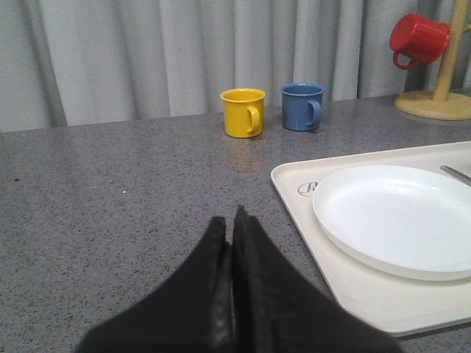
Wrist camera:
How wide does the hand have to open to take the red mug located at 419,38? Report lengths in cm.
Around 9.4 centimetres
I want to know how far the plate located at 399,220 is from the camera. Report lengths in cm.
Around 38.4 centimetres
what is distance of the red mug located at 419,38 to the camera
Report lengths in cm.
Around 61.6 centimetres
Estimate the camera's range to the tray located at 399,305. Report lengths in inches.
Around 11.4 inches
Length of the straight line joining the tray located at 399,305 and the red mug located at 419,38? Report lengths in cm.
Around 49.3 centimetres
